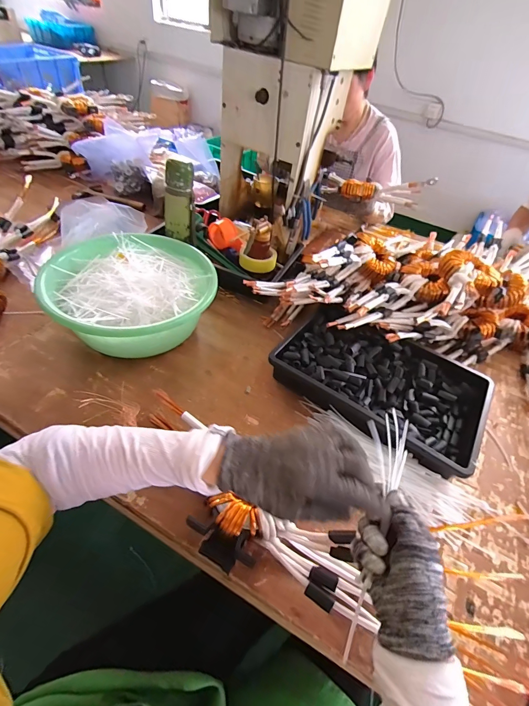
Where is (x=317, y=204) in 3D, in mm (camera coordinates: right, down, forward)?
(167, -467, 1047)

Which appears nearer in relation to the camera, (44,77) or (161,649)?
(161,649)

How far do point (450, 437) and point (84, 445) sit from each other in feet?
1.882

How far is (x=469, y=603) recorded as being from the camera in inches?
17.12

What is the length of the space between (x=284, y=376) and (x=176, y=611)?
0.427m

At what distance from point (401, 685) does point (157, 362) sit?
55.6 cm

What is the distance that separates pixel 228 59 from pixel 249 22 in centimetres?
10.0

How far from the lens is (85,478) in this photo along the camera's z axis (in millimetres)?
326

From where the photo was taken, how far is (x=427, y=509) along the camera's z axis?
501mm

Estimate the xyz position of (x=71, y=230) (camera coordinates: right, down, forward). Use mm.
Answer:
(-403, -256, 697)

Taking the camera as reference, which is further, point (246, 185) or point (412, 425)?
point (246, 185)

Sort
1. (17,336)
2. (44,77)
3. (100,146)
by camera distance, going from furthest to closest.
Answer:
1. (44,77)
2. (100,146)
3. (17,336)

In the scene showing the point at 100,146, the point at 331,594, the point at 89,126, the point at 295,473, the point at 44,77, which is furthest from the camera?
the point at 44,77

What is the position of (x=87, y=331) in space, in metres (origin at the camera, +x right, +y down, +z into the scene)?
(-0.280, -0.034, 0.529)

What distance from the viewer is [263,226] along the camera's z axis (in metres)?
0.802

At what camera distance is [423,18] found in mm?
1925

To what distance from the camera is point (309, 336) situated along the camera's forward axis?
688 mm

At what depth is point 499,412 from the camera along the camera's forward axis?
666mm

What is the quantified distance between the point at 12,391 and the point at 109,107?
3.986ft

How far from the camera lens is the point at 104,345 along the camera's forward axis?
565 millimetres

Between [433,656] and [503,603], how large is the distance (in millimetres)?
265

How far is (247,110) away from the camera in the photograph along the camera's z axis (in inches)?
32.82
